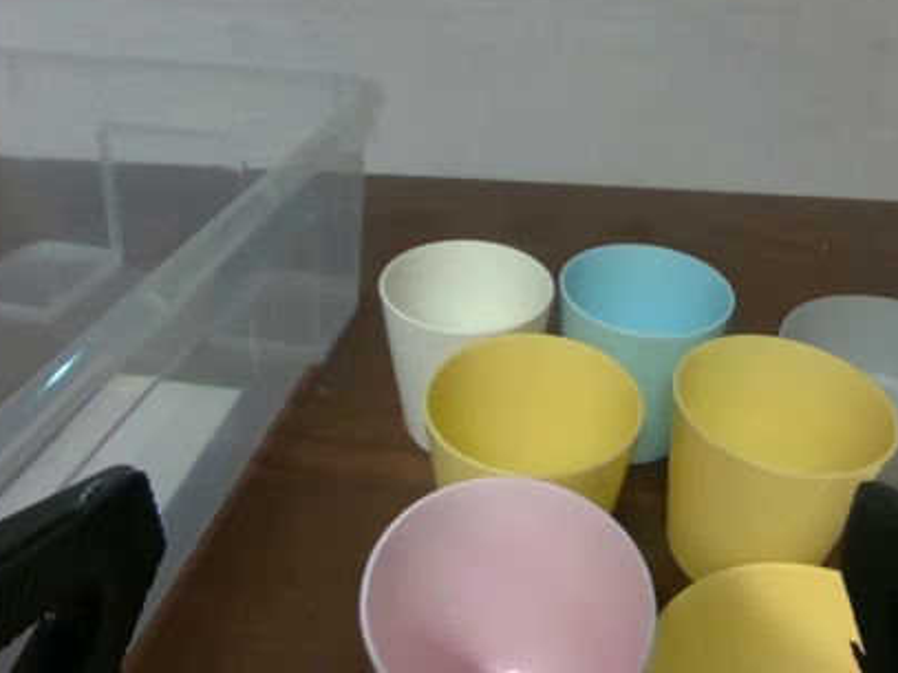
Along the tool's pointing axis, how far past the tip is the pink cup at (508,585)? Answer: About 9.6 cm along the axis.
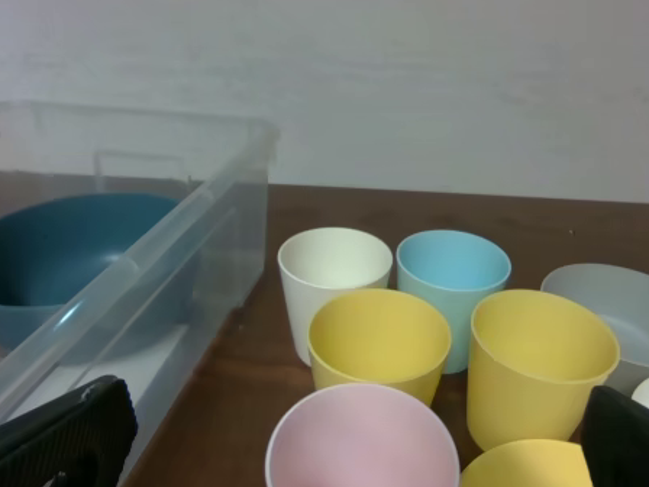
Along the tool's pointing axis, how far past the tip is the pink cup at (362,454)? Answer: About 9.6 cm along the axis.
